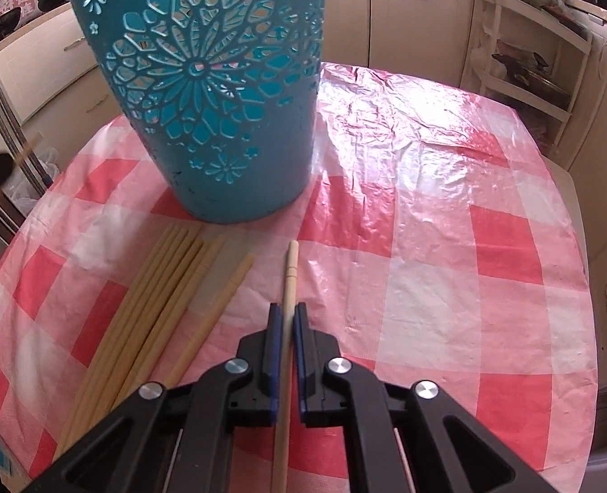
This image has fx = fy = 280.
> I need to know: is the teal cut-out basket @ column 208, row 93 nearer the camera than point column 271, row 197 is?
yes
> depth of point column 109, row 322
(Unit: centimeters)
12.9 centimeters
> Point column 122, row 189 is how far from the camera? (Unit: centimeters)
19.5 centimeters
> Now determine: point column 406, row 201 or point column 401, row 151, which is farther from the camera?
point column 401, row 151
